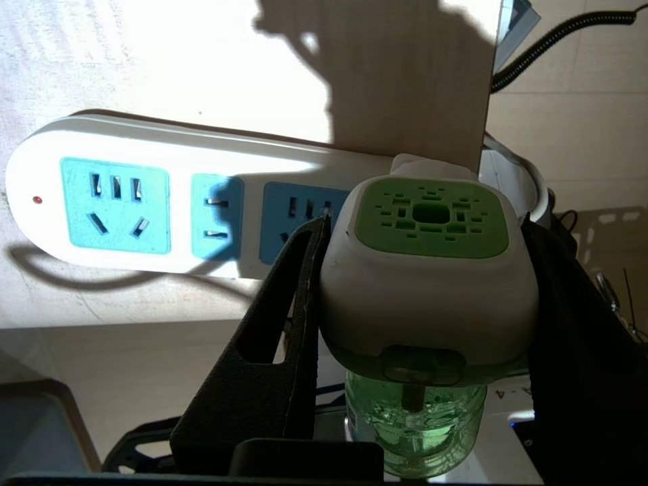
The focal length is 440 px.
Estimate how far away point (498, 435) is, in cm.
39.7
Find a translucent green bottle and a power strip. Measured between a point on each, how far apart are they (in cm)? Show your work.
Translucent green bottle: at (418, 419), depth ~ 10.3 cm
Power strip: at (151, 196), depth ~ 16.9 cm
Difference in the image plane ~ 11.5 cm
Depth difference = 16.9 - 10.3 = 6.6 cm
Total distance = sqrt(difference in the image plane**2 + depth difference**2) = sqrt(11.5**2 + 6.6**2) = 13.3 cm
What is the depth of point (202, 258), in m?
0.183
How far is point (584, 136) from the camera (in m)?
1.019
